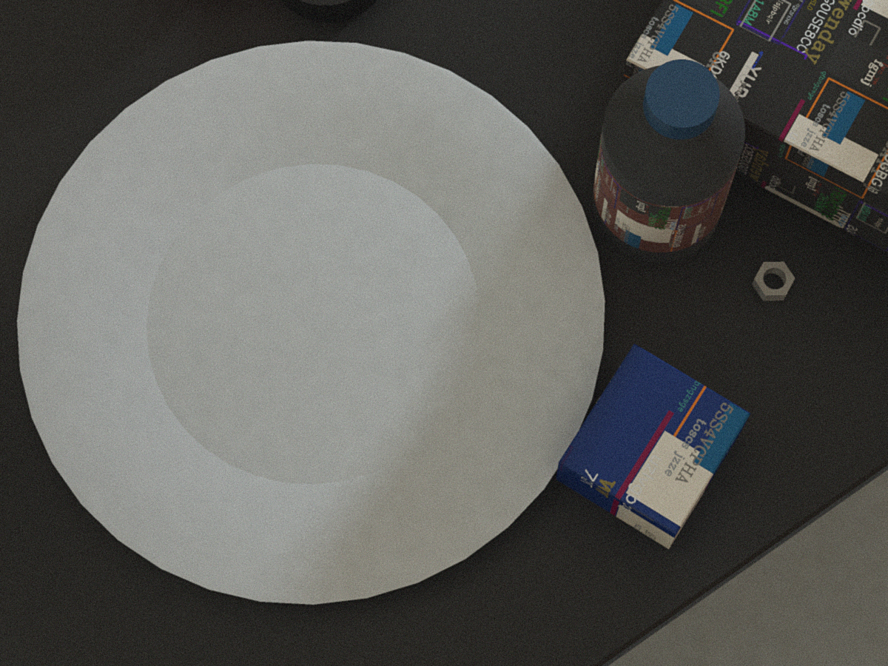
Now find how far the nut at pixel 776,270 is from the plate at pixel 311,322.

Going straight from the plate at pixel 311,322 to the nut at pixel 776,270 covers 0.215 metres.

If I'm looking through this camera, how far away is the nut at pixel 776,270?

The camera is separated from the nut at pixel 776,270 by 0.905 metres.

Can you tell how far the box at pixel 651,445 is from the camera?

The distance from the camera to the box at pixel 651,445 is 0.851 metres.

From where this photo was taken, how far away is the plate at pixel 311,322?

The estimated depth of the plate at pixel 311,322 from the camera is 0.904 metres.

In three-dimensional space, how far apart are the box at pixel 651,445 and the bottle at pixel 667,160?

The vector from the box at pixel 651,445 to the bottle at pixel 667,160 has a length of 0.125 metres.

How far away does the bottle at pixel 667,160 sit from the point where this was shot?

The camera sees the bottle at pixel 667,160 at a depth of 0.818 metres.

